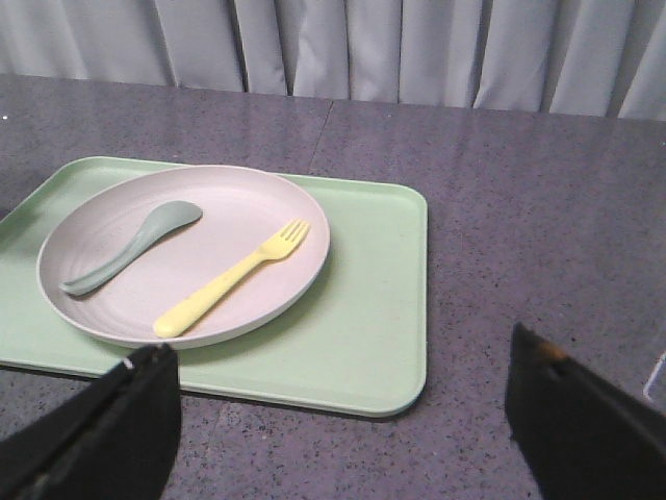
To center on the fork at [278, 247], the arm must translate left.
From the hand's current position, the whole spoon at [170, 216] is to the left.
Measured against the plate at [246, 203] and the tray at [346, 351], the gripper tips sit closer to the tray.
The approach-axis offset between the TCP and the whole spoon is 33.5 cm.
